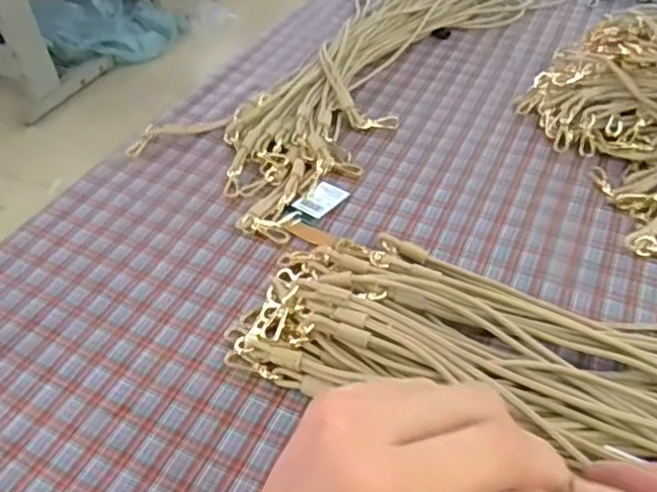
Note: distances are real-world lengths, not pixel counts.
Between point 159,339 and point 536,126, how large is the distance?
39.0cm

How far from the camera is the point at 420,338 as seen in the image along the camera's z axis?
358mm

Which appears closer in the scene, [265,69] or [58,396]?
[58,396]

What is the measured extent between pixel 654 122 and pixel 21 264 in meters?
0.535

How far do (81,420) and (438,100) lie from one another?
443mm

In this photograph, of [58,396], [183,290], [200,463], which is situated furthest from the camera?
[183,290]

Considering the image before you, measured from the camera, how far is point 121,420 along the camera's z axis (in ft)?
1.203

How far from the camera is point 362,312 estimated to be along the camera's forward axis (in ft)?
1.219

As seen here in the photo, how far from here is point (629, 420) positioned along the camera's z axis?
330 millimetres

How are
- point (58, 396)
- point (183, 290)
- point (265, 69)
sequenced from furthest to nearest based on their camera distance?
point (265, 69)
point (183, 290)
point (58, 396)

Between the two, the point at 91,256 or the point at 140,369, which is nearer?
the point at 140,369

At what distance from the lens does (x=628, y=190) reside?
48.8cm

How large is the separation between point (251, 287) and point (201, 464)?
0.137 meters

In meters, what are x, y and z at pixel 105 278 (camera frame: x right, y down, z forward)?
(-0.168, 0.024, 0.454)

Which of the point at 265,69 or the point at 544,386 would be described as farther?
the point at 265,69

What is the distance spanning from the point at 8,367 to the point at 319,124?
0.319m

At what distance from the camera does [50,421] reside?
0.368 metres

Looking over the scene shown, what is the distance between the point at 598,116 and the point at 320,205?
26.3 cm

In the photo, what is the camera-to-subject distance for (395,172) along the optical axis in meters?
0.535

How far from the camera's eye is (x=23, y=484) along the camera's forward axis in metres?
0.338

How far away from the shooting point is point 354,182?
521 millimetres

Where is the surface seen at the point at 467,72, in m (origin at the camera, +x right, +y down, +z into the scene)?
(0.150, -0.186, 0.656)

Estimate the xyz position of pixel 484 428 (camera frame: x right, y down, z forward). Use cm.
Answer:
(4.9, 5.7, 19.0)
